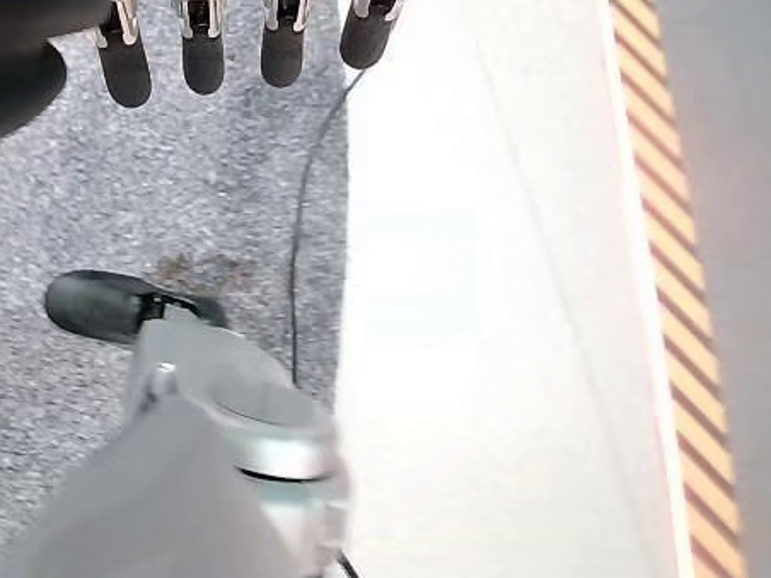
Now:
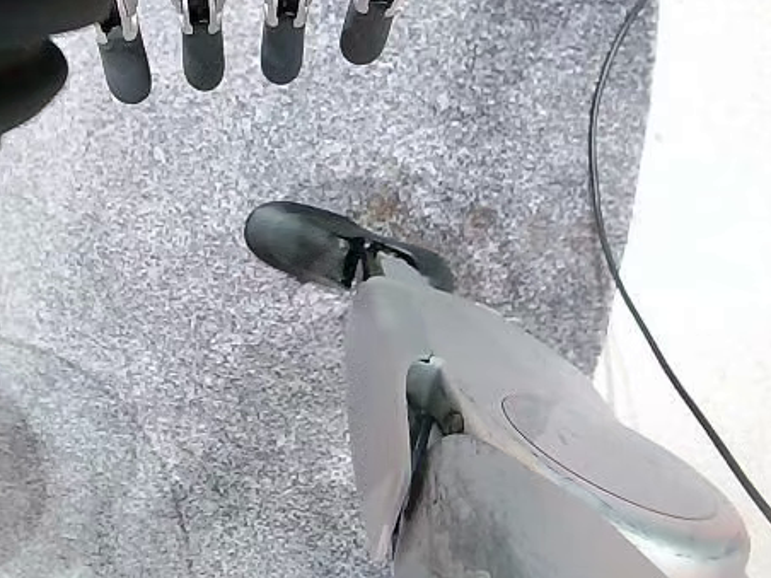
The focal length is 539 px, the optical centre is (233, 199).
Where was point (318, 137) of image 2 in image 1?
[112, 209]
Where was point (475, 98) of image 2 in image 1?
[235, 174]
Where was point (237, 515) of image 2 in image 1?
out of view
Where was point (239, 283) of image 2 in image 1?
[40, 355]
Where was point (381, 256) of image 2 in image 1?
[168, 307]
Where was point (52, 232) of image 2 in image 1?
out of view
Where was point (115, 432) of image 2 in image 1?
out of view
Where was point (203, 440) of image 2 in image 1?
[6, 526]
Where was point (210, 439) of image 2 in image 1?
[14, 522]
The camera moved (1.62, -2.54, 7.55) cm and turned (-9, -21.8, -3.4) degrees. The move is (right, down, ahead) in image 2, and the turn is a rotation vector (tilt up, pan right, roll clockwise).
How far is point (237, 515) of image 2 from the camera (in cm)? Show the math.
Match in image 1: out of view, so can't triangulate
Depth by eye ≈ 58.0 cm
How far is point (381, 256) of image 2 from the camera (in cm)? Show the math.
Match in image 1: (168, 307)
Lens distortion: small
Without the rotation = (168, 307) rotated by (9, 21.8, 3.4) degrees = (372, 224)
Parallax in y = 224 − 256 = -32 px
Pixels from centre = 224 − 199 = 25 px
Depth = (focal length × move down − pixels from centre × move ahead) ÷ parallax = (539 × (-2.54) − 25 × 7.55) ÷ (-32) = (-1369.06 − 188.75) ÷ (-32) = -1557.81 ÷ (-32) = 48.7 cm
